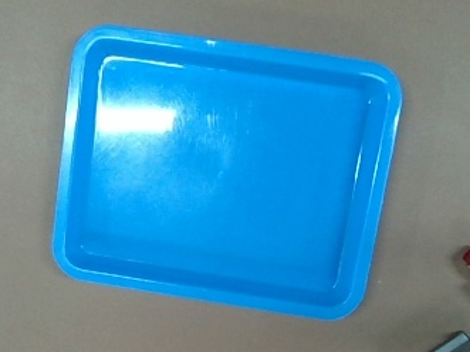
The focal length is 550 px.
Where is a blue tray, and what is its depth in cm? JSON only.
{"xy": [226, 163], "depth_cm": 58.7}
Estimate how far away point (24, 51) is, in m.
0.582
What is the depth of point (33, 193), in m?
0.605
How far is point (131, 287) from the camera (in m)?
0.587
